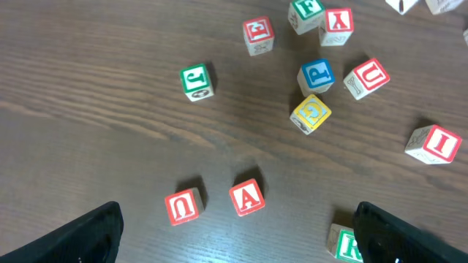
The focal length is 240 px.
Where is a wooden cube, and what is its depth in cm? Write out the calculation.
Location: (259, 35)
Endpoints: (253, 19), (264, 52)
Apparent size = √((264 - 253)² + (52 - 19)²) = 35 px
Physical size ≈ 4.0 cm
Distance from the camera = focal length × physical size / apparent size = 240 × 4.0 / 35 = 27.4 cm
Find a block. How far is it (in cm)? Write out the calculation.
Location: (433, 145)
Endpoints: (424, 162), (441, 128)
Apparent size = √((441 - 424)² + (162 - 128)²) = 38 px
Physical size ≈ 4.0 cm
Distance from the camera = focal length × physical size / apparent size = 240 × 4.0 / 38 = 25.3 cm
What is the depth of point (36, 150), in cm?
30.2
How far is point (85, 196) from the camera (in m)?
0.287
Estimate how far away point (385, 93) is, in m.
0.281
